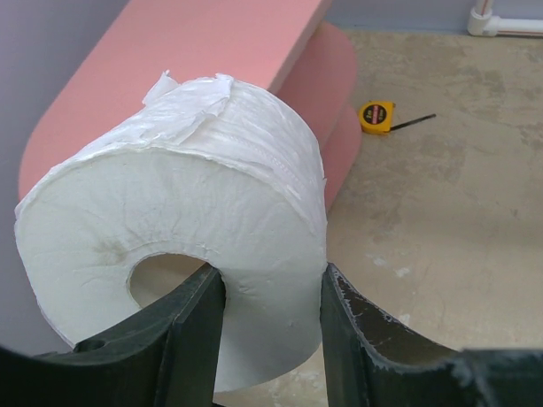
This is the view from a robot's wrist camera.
Query: Judging from the image, how far is the spot at pixel 468,295 from the spot at pixel 32,97? Answer in inches. Answer in JSON.
Result: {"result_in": 22.8}
Query: Of the spot at pixel 468,295 and the spot at pixel 234,75, which is a longer way from the camera? Answer in JSON.
Result: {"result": "spot at pixel 468,295"}
Query: I'm trying to figure out if the spot at pixel 518,334 or the spot at pixel 32,97 is closer to the camera. Which? Answer in JSON.
Result: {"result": "spot at pixel 32,97"}
Query: What depth would a depth sensor at the camera report for the spot at pixel 24,308? Answer in inches. Answer in JSON.
Result: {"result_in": 15.3}
Query: is the camera less than 6 inches away from the spot at pixel 392,342
Answer in JSON.
Result: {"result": true}
Query: Give me the range from the camera to the spot at pixel 399,246. Answer in inches. Answer in JSON.
Result: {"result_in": 22.9}
Query: Find the real distance, not the image one, between the spot at pixel 518,334 and the spot at pixel 234,75. Answer in inches. Answer in JSON.
Result: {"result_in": 19.9}
